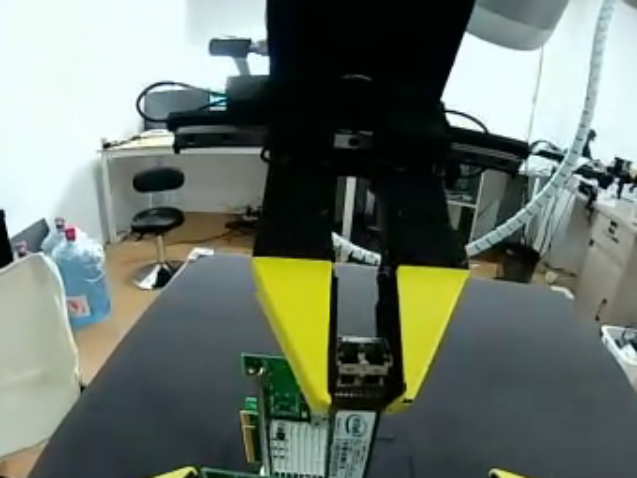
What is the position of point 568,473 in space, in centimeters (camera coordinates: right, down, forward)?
(24.0, 20.9, 26.9)

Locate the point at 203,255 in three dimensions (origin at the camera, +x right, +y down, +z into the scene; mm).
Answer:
(-204, 24, 681)

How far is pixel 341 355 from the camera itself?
11.7cm

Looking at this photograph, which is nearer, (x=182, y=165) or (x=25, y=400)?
(x=25, y=400)

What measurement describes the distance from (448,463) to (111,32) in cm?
315.4

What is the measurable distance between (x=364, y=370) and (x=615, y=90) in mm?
3421

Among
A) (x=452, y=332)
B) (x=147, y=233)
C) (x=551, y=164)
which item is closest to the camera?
(x=452, y=332)

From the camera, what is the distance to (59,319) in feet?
2.986

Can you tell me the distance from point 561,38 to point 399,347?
3.279m

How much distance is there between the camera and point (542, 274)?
7.902 ft

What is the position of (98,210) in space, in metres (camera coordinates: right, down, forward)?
(-1.587, -0.283, 2.560)

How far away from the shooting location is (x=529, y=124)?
264.4 centimetres

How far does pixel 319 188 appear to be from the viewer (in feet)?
0.489

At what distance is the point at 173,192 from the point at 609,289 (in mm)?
3109

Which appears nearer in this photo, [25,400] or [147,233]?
[25,400]

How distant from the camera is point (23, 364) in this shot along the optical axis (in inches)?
35.00

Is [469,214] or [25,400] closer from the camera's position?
[25,400]

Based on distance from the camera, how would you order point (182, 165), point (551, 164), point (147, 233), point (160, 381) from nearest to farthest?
1. point (160, 381)
2. point (147, 233)
3. point (551, 164)
4. point (182, 165)

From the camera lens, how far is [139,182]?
2.124 m

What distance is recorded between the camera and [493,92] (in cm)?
262.3

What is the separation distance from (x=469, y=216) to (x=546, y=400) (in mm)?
2428

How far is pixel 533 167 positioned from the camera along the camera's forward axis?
7.449 feet

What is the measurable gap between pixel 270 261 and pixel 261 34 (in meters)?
3.106
